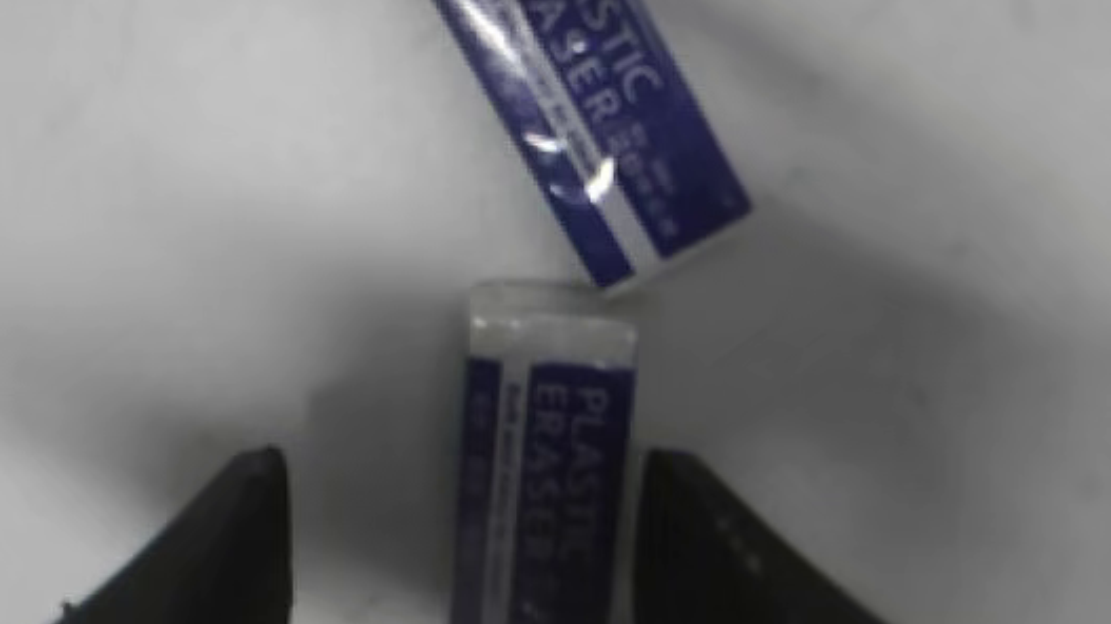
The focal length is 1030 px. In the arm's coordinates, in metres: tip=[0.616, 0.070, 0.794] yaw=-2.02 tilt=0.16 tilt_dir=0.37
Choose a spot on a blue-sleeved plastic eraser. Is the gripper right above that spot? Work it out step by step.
Blue-sleeved plastic eraser: at (542, 509)
Where the gripper would land: (466, 524)
Offset right in the image ≈ 0.009 m
Offset up in the image ≈ 0.003 m
Image right, in the arm's axes = (cos(yaw), sin(yaw)) = (cos(-2.02), sin(-2.02)) = (-0.434, -0.901)
Image up, in the arm's axes = (-sin(yaw), cos(yaw)) = (0.901, -0.434)
Move = offset right × image right + offset up × image up = 0.009 × (-0.434, -0.901) + 0.003 × (0.901, -0.434) = (-0.001, -0.009) m
Goal = tip + move = (0.616, 0.070) + (-0.001, -0.009) = (0.615, 0.061) m
Distance to move = √((-0.001)² + (-0.009)²) = 0.009 m
Lined up (within 0.02 m)? 0.009 < 0.02, so yes
